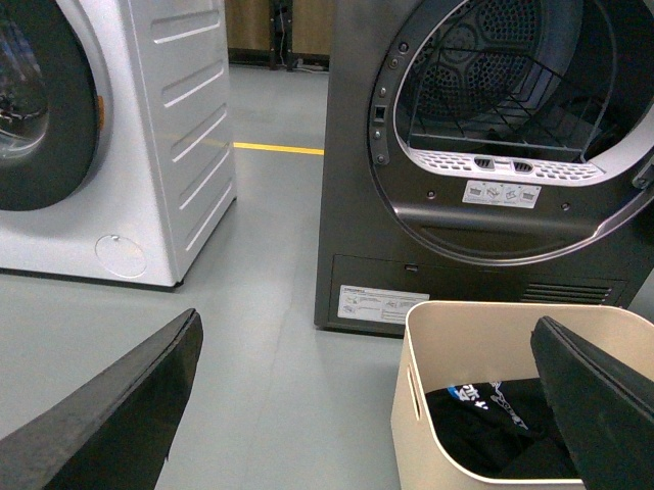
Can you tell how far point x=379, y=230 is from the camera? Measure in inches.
27.4
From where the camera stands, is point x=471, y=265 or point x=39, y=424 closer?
point x=39, y=424
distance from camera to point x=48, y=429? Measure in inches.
2.4
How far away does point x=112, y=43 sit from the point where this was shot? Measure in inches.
25.0
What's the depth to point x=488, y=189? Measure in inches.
25.8
